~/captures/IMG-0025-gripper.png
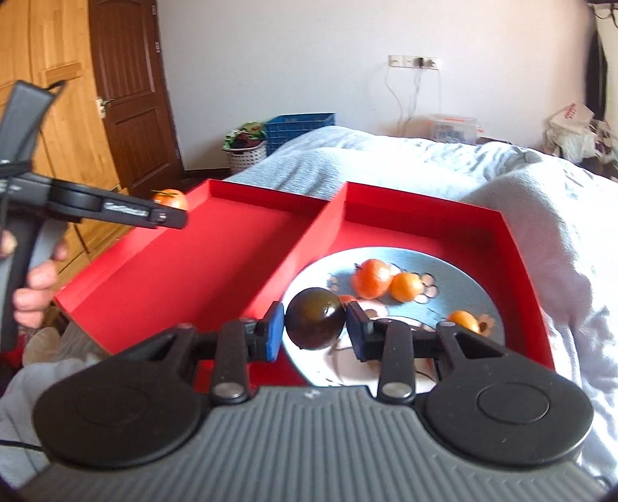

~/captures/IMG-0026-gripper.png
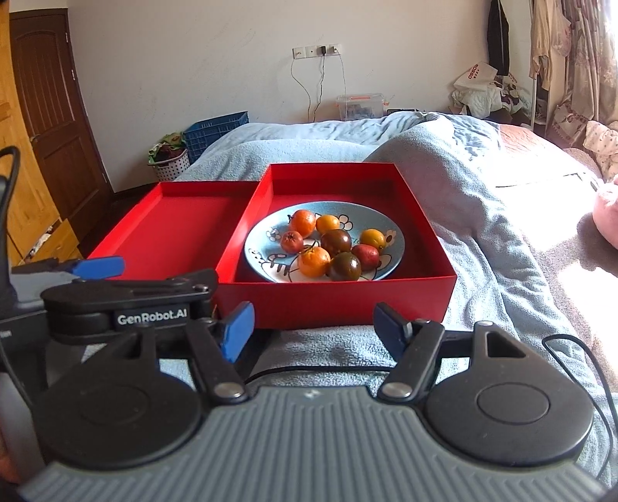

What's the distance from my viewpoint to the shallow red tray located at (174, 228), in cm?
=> 45.2
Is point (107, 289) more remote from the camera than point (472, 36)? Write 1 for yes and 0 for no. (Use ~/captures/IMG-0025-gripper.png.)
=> 0
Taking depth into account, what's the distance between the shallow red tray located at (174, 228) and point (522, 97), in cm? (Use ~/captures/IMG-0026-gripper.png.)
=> 254.8
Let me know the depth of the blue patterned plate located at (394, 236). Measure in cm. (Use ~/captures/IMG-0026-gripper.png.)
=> 36.9
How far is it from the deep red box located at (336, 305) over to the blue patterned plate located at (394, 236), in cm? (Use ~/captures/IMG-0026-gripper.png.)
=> 15.4
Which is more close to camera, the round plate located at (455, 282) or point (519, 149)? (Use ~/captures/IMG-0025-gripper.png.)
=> round plate located at (455, 282)
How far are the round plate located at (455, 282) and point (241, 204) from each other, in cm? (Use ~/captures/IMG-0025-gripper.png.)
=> 34.7
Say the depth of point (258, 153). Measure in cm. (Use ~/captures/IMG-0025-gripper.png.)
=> 190.8
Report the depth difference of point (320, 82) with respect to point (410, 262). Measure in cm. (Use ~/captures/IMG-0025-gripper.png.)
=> 154.8
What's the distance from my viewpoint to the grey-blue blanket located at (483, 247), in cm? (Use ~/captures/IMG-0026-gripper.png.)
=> 43.2
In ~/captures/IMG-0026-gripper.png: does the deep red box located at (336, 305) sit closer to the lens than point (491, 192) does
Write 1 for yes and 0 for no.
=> 1
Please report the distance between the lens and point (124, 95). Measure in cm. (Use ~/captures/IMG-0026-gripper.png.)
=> 180.9
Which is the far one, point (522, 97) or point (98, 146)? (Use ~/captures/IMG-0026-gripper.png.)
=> point (98, 146)
